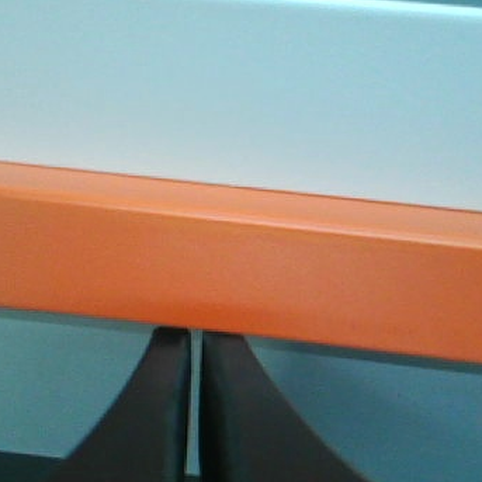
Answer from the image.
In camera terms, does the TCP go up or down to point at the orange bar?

up

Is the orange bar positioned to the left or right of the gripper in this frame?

right

